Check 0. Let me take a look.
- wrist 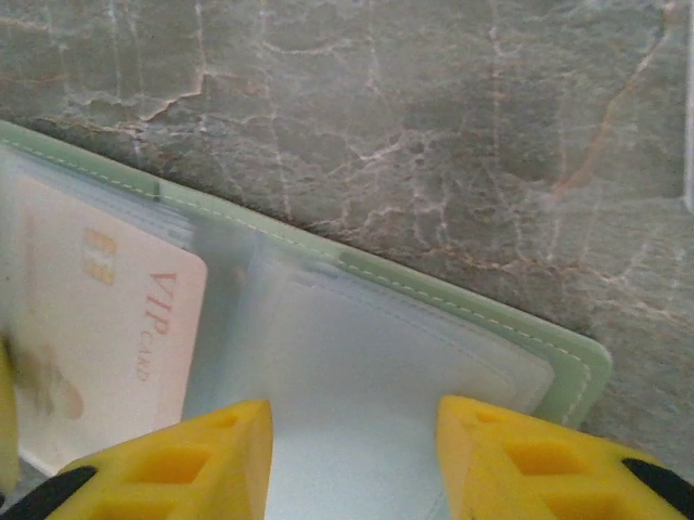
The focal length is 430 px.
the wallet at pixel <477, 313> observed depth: 89 mm.
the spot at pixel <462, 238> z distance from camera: 86 mm.
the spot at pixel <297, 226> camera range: 94 mm.
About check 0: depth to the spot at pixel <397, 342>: 91 mm.
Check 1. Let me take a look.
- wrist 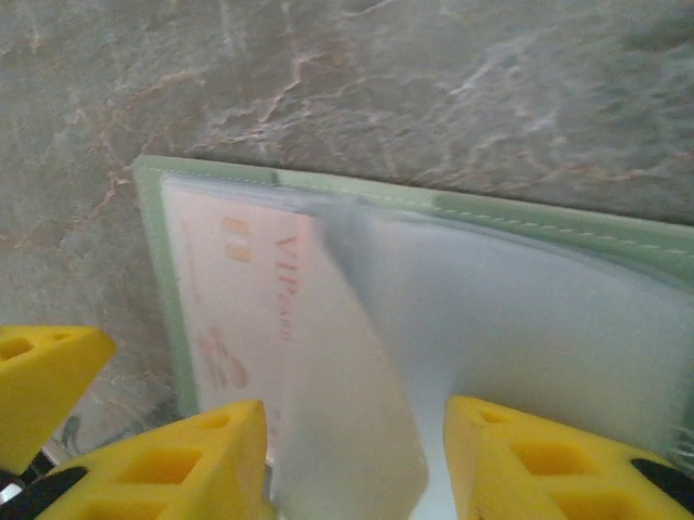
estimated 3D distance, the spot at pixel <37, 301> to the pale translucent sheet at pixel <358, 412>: 257 mm.
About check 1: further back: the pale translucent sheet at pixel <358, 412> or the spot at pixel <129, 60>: The spot at pixel <129, 60>.
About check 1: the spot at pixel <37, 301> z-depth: 267 mm.
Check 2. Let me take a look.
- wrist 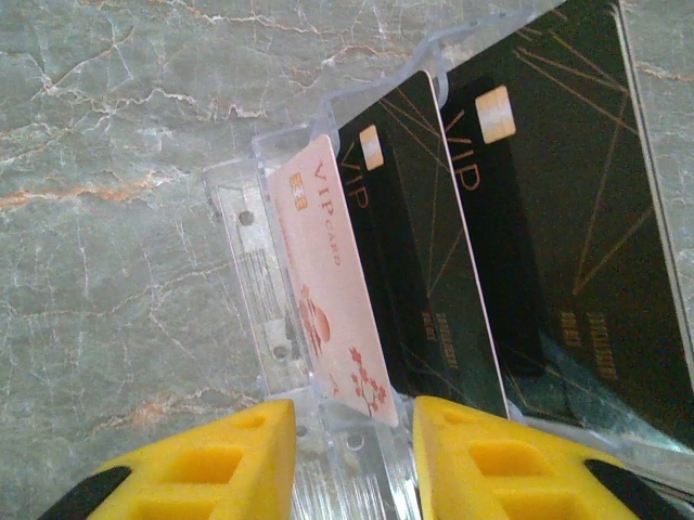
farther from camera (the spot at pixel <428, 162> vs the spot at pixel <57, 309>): The spot at pixel <57, 309>.
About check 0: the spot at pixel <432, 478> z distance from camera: 98 mm.
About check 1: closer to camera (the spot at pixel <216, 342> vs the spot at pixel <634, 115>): The spot at pixel <634, 115>.
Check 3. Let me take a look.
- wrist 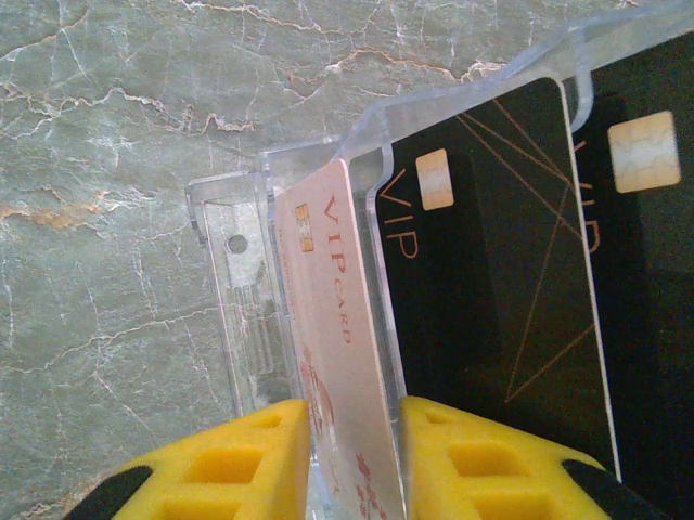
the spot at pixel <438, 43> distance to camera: 153 mm.
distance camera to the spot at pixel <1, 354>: 146 mm.
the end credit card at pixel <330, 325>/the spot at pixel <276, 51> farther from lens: The spot at pixel <276, 51>.
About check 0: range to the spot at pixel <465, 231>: 86 mm.
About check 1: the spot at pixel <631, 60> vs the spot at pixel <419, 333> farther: The spot at pixel <419, 333>.
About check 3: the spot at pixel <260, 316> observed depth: 152 mm.
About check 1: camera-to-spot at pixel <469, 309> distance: 83 mm.
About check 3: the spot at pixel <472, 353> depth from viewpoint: 88 mm.
